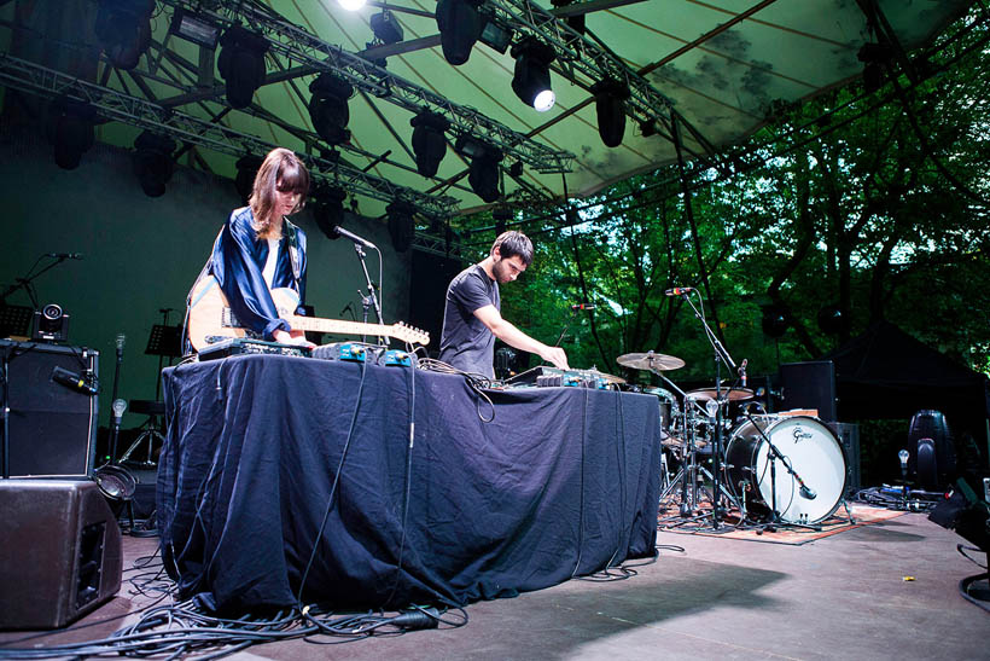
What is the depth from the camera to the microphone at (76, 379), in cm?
487.9
